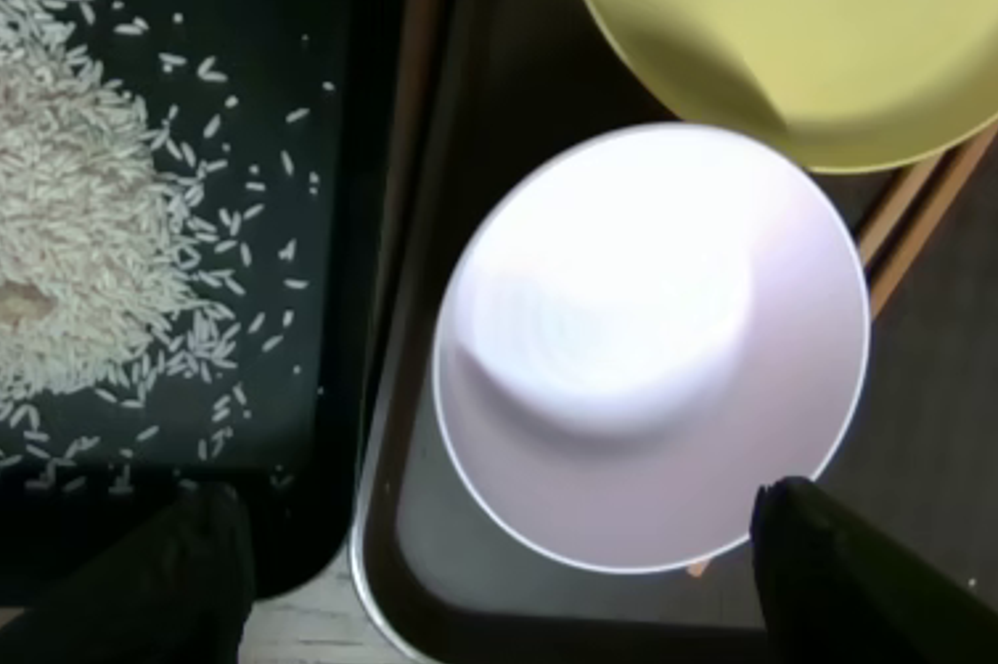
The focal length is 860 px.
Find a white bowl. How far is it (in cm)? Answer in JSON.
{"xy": [657, 321], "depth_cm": 26.7}
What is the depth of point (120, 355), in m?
0.23
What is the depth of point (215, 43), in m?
0.23
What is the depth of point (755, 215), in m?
0.24
